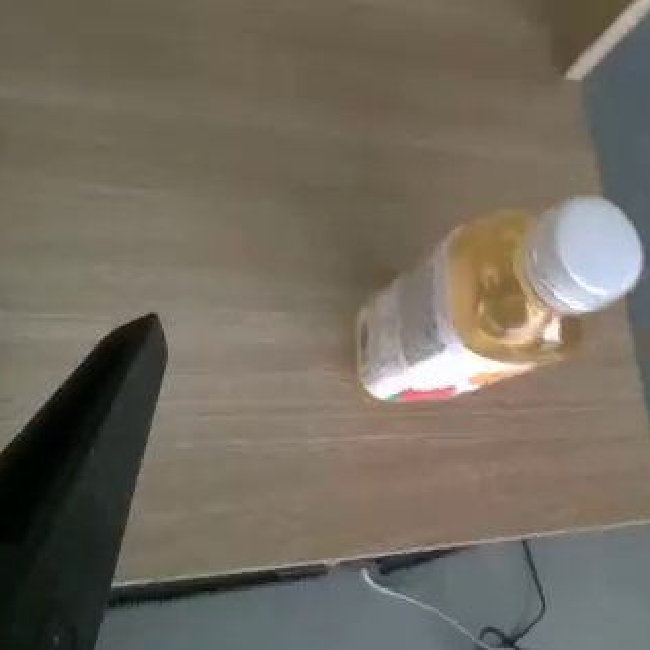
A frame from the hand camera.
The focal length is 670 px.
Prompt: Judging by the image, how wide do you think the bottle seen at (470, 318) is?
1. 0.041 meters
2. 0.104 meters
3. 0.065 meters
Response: 3

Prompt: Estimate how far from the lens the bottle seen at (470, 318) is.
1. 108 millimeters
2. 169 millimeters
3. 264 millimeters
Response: 3

